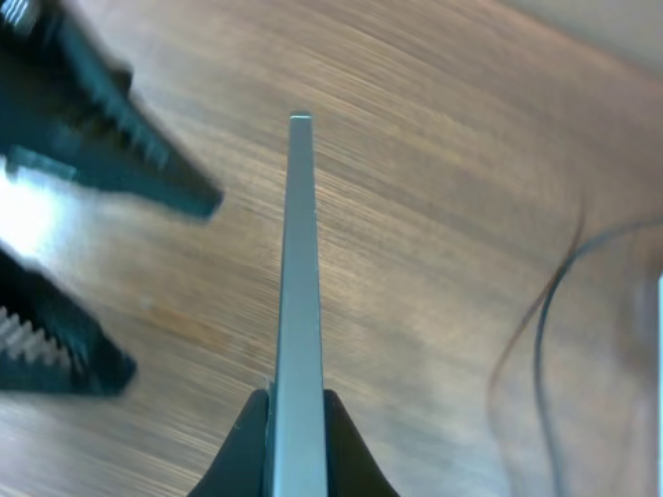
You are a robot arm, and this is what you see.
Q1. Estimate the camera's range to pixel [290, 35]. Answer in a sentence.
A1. The scene depth at pixel [290, 35] is 37.5 centimetres.

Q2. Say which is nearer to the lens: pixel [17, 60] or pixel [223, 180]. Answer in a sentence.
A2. In this photo, of pixel [17, 60] and pixel [223, 180], the one closer to the camera is pixel [17, 60].

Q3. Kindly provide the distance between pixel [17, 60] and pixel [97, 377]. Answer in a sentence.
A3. The segment joining pixel [17, 60] and pixel [97, 377] has a length of 8.7 centimetres.

